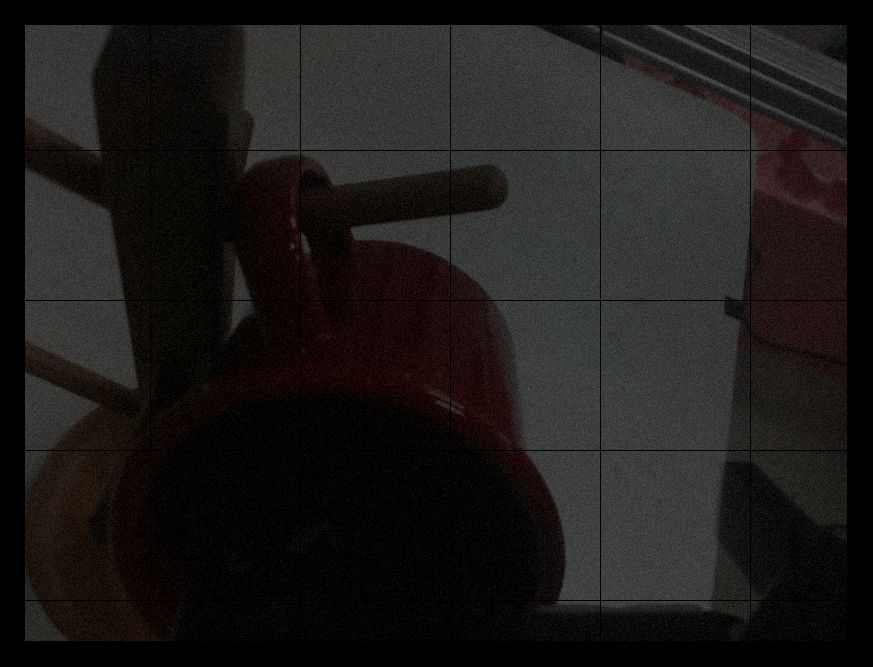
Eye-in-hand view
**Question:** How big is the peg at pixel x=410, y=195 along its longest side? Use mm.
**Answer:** The actual length of the peg at pixel x=410, y=195 is close to 44 mm.

